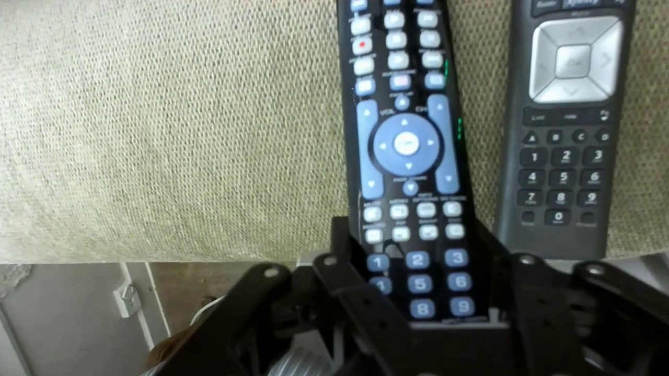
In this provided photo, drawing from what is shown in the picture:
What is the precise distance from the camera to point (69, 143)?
26.6 cm

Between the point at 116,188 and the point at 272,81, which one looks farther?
the point at 116,188

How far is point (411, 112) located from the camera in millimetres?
153

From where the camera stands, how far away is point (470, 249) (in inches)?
5.76

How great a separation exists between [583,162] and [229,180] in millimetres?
195

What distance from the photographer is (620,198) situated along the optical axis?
20.1cm

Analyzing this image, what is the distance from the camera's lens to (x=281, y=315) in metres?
0.113

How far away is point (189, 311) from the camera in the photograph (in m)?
1.248

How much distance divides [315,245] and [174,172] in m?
0.106

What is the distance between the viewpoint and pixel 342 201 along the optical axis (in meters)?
0.235

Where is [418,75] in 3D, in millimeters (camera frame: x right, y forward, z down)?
(33, 155, -47)

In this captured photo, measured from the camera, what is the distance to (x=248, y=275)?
117 millimetres

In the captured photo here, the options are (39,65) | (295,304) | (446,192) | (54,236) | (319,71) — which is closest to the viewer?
(295,304)

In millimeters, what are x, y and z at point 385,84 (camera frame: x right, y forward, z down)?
(20, 155, -43)

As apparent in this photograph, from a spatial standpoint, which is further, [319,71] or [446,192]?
[319,71]

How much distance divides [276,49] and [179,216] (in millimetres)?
137

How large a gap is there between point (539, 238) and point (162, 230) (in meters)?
0.249
